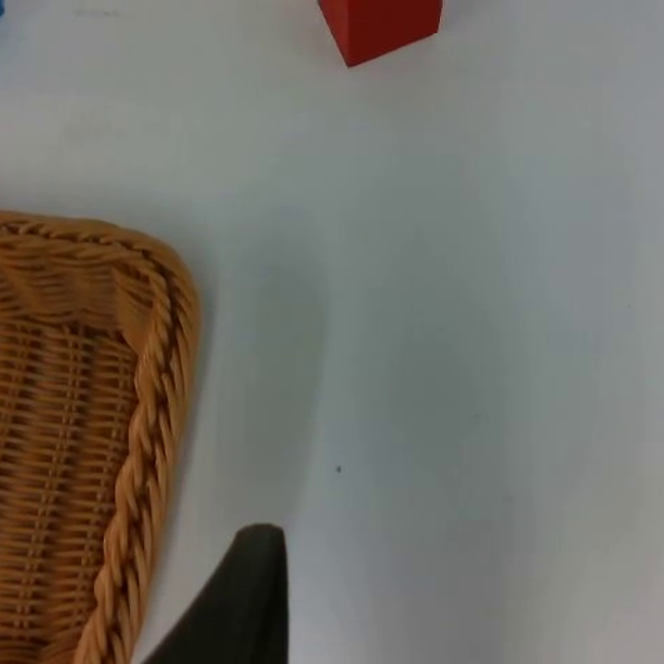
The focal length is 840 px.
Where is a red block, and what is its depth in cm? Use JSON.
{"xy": [381, 25], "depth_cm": 39.3}
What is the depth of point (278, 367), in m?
0.377
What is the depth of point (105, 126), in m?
0.408
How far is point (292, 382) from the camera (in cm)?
37.5
